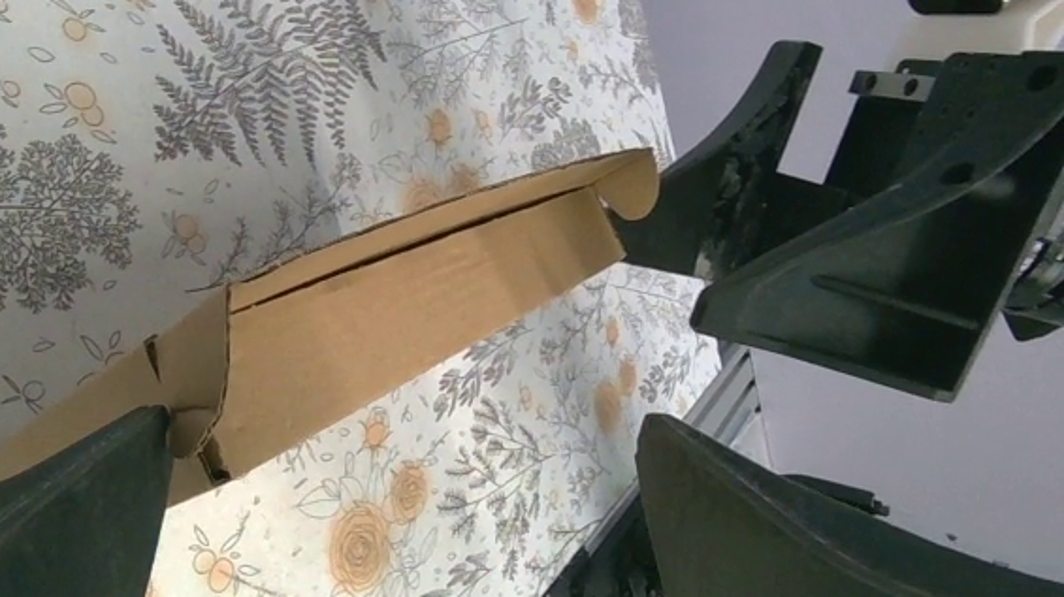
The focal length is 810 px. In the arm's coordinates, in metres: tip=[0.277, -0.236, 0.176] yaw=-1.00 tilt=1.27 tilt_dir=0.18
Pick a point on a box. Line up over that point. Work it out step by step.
Box: at (319, 332)
Where the gripper would land: (313, 429)
Error right in the picture ≈ 0.001 m
Error up in the picture ≈ 0.020 m
Picture right, in the arm's axes = (cos(yaw), sin(yaw)) = (cos(-1.00), sin(-1.00)) = (0.540, -0.841)
Picture up, in the arm's axes = (-sin(yaw), cos(yaw)) = (0.841, 0.540)
Move = error right * picture right + error up * picture up = 0.001 * (0.540, -0.841) + 0.020 * (0.841, 0.540) = (0.017, 0.010) m
New position = tip + move = (0.277, -0.236) + (0.017, 0.010) = (0.294, -0.226) m
Length of the move = sqrt(0.017^2 + 0.010^2) = 0.01972 m
Already lined up (within 0.02 m)? 0.01972 < 0.02, so yes
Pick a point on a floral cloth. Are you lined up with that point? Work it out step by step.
Floral cloth: at (25, 87)
Where the gripper would land: (313, 429)
Error right in the picture ≈ -0.005 m
Error up in the picture ≈ 0.120 m
Picture right, in the arm's axes = (cos(yaw), sin(yaw)) = (cos(-1.00), sin(-1.00)) = (0.540, -0.841)
Picture up, in the arm's axes = (-sin(yaw), cos(yaw)) = (0.841, 0.540)
Move = error right * picture right + error up * picture up = -0.005 * (0.540, -0.841) + 0.120 * (0.841, 0.540) = (0.098, 0.069) m
New position = tip + move = (0.277, -0.236) + (0.098, 0.069) = (0.375, -0.167) m
Length of the move = sqrt(0.098^2 + 0.069^2) = 0.120 m
Lined up (within 0.02 m)? 0.120 >= 0.02, so no
